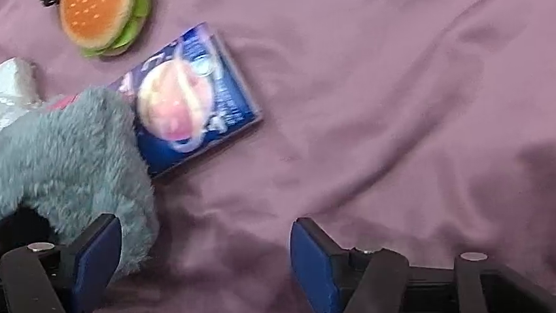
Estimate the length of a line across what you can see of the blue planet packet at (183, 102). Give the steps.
Physical span ≈ 5.2 cm
Edges: (157, 52), (209, 149)
Apparent span = √((209 − 157)² + (149 − 52)²) = 110 px
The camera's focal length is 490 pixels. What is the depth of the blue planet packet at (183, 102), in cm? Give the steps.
Distance from the camera = focal length × physical span / apparent span = 490 × 5.2 / 110 = 23.2 cm
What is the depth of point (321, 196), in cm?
19.4
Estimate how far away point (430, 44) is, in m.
0.194
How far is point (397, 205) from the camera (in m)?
0.184
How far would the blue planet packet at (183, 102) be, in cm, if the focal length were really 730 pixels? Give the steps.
Distance from the camera = focal length × physical span / apparent span = 730 × 5.2 / 110 = 34.5 cm
